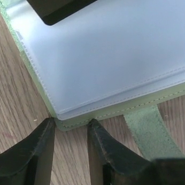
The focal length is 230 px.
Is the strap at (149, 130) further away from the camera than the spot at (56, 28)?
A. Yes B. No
A

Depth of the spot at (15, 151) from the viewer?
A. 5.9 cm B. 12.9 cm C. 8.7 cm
C

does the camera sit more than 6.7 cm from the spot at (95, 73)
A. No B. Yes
B

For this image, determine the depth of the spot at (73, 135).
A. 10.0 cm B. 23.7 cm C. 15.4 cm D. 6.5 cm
C

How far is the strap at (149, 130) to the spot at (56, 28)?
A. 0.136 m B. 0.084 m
B

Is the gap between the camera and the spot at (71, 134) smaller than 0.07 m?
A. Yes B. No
B

